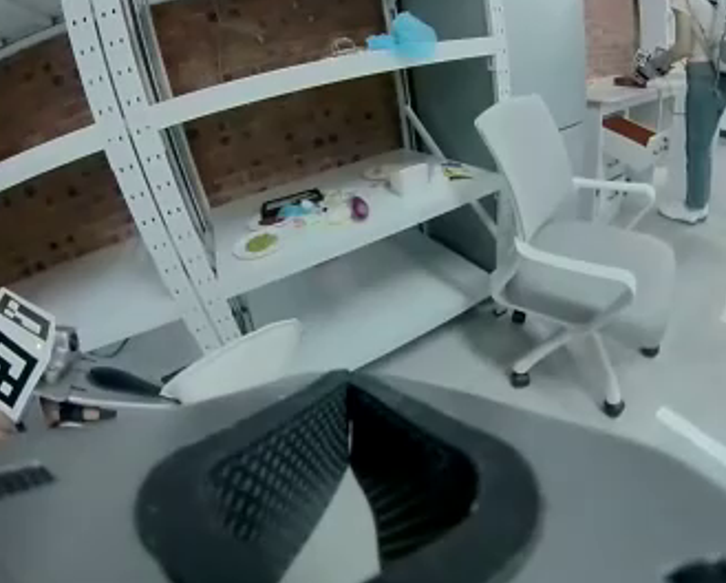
Input: please estimate depth for the spot at pixel (x=345, y=191)
Measure in cm. Just the number.
Output: 104.7
Input: In this image, which is closer: the cushion at (x=568, y=283) or the spot at pixel (x=69, y=210)?
Output: cushion at (x=568, y=283)
Input: Depth-wise, the spot at pixel (x=279, y=157) or the spot at pixel (x=241, y=213): which comes first?
Output: spot at pixel (x=241, y=213)
Input: Camera-to-spot at pixel (x=442, y=38) range? Measure in cm. Just the number.
Output: 95.0
Input: Looking at this photo, what's the depth of the spot at pixel (x=449, y=274)? Measure in cm. Just the number.
Output: 130.5
